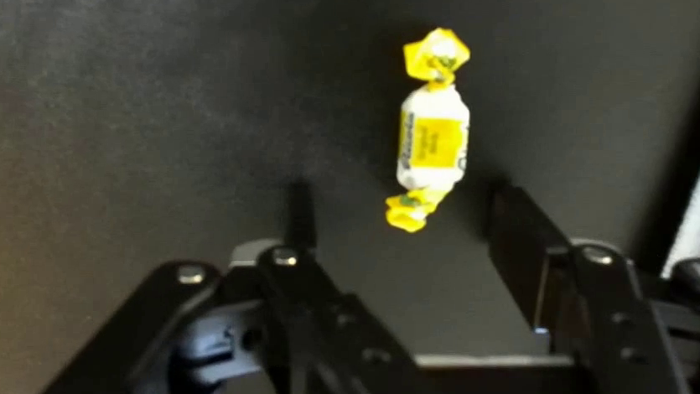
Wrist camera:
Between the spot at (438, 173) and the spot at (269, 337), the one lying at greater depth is the spot at (438, 173).
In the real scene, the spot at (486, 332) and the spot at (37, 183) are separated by 14 centimeters, point to point.
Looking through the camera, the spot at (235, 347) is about 12 centimeters away.
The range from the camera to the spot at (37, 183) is 16 centimeters.
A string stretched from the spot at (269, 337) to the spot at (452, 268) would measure 8 centimeters.
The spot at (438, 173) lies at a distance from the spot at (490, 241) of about 3 centimeters.
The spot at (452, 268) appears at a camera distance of 19 centimeters.
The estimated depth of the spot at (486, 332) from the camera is 20 centimeters.
